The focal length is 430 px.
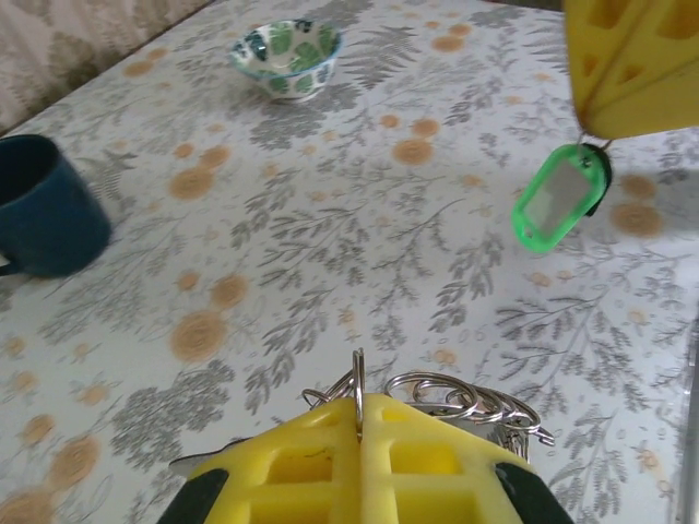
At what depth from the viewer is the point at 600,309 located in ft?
0.986

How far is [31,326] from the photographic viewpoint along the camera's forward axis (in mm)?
330

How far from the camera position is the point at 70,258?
0.346 m

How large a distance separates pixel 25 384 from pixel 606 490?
383mm

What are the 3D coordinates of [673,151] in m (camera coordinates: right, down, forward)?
(0.297, -0.104, 0.391)

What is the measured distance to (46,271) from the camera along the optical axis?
346 mm

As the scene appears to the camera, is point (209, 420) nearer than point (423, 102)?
Yes

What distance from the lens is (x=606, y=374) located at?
0.895 ft

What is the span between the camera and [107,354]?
311 millimetres

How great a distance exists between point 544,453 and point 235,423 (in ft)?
0.625

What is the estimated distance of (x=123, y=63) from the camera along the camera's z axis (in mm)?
576

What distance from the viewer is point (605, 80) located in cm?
11.1

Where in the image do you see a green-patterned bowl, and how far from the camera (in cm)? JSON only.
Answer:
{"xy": [286, 55], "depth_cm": 50.7}

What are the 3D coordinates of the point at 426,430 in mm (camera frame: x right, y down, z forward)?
(13, 29, 74)

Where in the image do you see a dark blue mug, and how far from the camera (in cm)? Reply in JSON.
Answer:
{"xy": [44, 218], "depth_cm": 31.2}

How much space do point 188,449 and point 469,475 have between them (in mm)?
253

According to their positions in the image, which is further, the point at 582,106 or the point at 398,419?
the point at 582,106

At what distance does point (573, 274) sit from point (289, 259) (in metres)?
0.221

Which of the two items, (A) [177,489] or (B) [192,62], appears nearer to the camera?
(A) [177,489]
